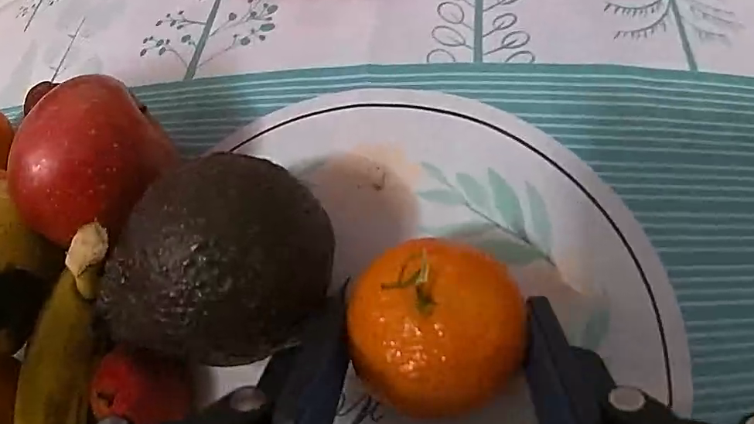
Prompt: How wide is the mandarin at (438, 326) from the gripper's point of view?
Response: 4.1 cm

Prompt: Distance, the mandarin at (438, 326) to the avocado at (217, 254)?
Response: 5.0 cm

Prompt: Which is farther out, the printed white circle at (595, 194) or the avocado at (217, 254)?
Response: The printed white circle

